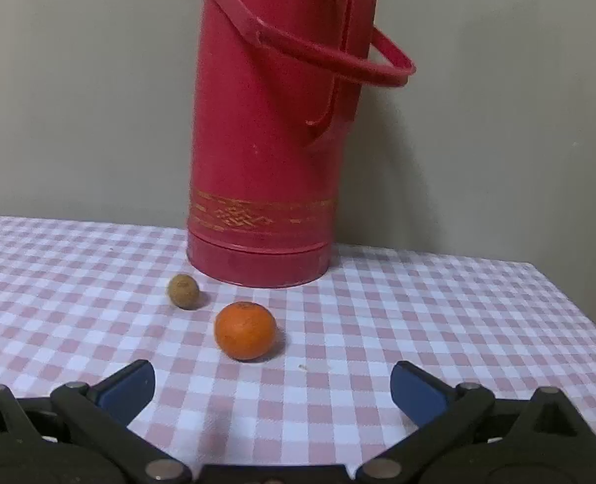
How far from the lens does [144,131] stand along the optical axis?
16.72 inches

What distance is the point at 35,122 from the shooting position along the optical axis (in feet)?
1.347

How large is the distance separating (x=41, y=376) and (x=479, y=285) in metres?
0.434

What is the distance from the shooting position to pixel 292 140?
0.288 m

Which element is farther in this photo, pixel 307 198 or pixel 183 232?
pixel 183 232

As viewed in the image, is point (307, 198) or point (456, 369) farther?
point (307, 198)

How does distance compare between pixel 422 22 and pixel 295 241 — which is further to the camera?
pixel 422 22

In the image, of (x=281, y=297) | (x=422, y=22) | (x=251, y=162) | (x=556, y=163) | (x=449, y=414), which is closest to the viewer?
(x=449, y=414)

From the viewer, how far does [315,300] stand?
0.321 m

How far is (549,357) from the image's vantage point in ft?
0.885

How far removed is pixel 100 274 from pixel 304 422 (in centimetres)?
23.8

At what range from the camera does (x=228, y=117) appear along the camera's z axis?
0.938ft

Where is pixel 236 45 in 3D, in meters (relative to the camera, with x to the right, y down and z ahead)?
(-0.045, -0.155, 0.257)

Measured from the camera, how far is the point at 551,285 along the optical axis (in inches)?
16.66

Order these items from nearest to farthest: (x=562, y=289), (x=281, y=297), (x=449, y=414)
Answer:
(x=449, y=414)
(x=281, y=297)
(x=562, y=289)

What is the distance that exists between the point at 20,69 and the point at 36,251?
0.957 ft

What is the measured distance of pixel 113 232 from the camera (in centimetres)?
40.4

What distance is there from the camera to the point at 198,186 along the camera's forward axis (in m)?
0.329

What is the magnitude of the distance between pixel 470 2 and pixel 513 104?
146 millimetres

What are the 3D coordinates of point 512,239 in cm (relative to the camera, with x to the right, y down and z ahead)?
(31.4, -1.0, 47.5)

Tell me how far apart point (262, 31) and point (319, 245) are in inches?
7.89

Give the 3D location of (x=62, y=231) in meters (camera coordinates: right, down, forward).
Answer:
(-0.290, -0.019, 0.389)

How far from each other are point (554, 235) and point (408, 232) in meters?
0.253
